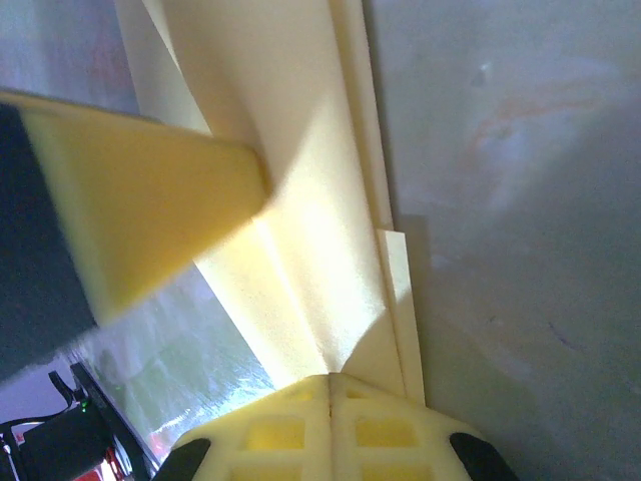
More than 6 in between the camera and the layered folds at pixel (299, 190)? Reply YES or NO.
NO
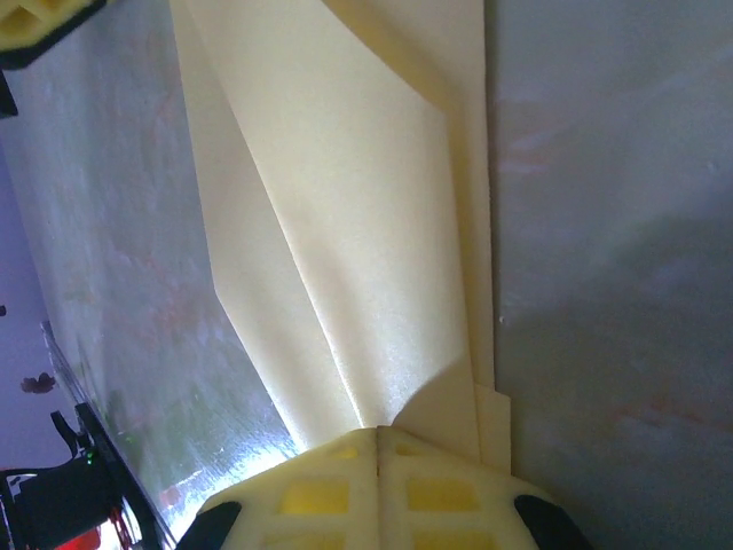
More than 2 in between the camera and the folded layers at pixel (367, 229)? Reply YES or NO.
YES
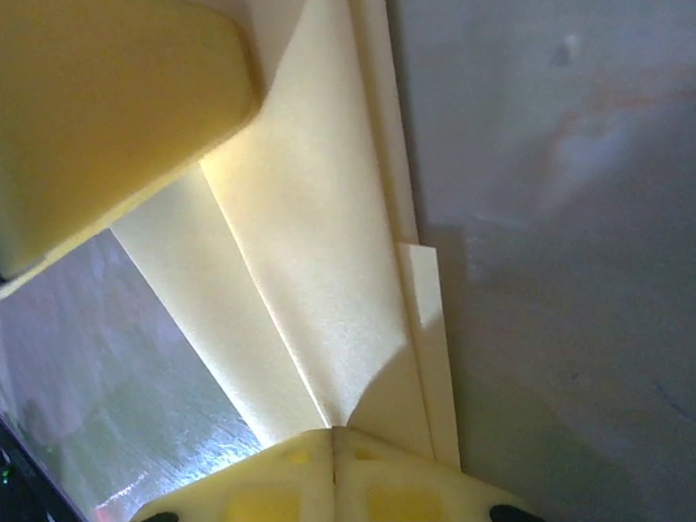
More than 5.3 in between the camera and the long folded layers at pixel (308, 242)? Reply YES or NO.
NO
